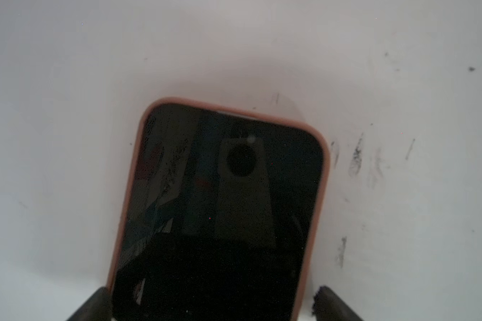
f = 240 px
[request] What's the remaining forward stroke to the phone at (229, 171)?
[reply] 0.7 in.
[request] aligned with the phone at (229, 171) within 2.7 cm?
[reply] No.
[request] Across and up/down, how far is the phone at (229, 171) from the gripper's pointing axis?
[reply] Right: 0.3 in and up: 1.7 in.
